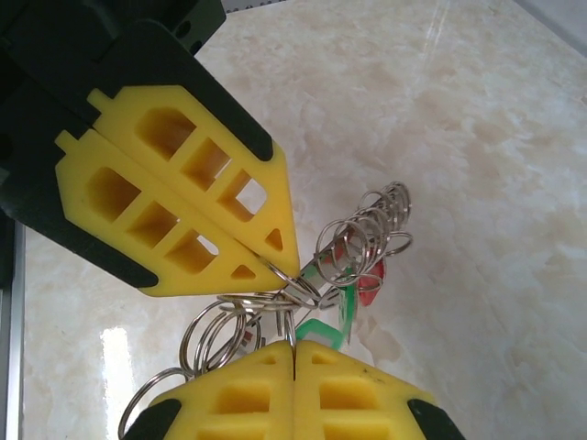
Input: For pixel (490, 218) and pixel (33, 84), how much farther from the camera is the first? Tell me briefly.
Output: About 28.0 cm further away.
Input: Q: distance between pixel (76, 14) and pixel (192, 299)? Tell me briefly.
Output: That's roughly 27.3 cm.
Input: dist pixel (33, 84) to pixel (506, 329)? Tell me briefly.
Output: roughly 34.2 cm
Input: What's the distance to pixel (398, 57) from the camera position? Tell me briefly.
Output: 48.2 cm.
Input: Quick one: depth of pixel (192, 299)? Tell me briefly.
Output: About 31.5 cm from the camera.
